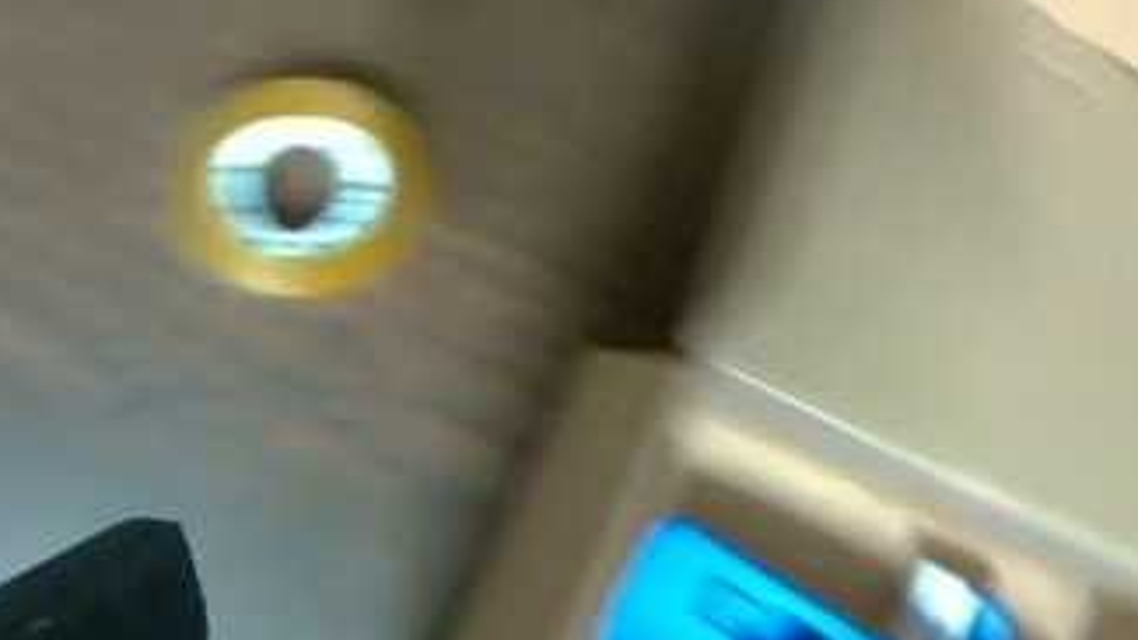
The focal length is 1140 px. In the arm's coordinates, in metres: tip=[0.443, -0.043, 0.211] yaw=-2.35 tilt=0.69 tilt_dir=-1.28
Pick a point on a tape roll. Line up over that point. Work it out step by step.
Tape roll: at (302, 117)
Going straight down, the gripper lands at: (407, 413)
Gap right in the image ~ -0.031 m
Gap up in the image ~ 0.074 m
Image right, in the arm's axes = (cos(yaw), sin(yaw)) = (cos(-2.35), sin(-2.35)) = (-0.703, -0.711)
Image up, in the arm's axes = (-sin(yaw), cos(yaw)) = (0.711, -0.703)
Move = gap right * image right + gap up * image up = -0.031 * (-0.703, -0.711) + 0.074 * (0.711, -0.703) = (0.074, -0.030) m
Goal = tip + move = (0.443, -0.043) + (0.074, -0.030) = (0.517, -0.073) m
Length of the move = sqrt(0.074**2 + (-0.030)**2) = 0.080 m
Lined up before the move (within 0.02 m)? 0.080 >= 0.02, so no
